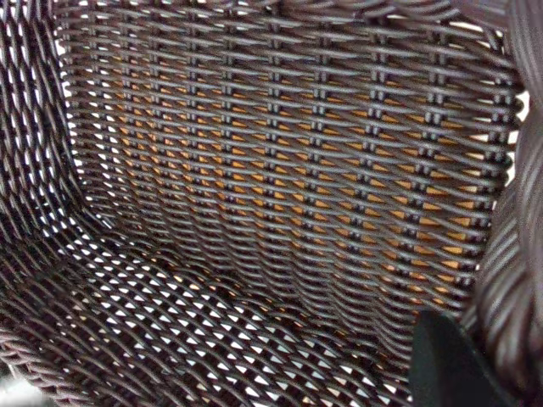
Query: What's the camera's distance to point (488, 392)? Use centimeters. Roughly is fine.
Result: About 9 centimeters
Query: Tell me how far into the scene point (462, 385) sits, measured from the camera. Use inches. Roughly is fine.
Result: About 4 inches
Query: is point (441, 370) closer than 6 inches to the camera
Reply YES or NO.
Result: YES
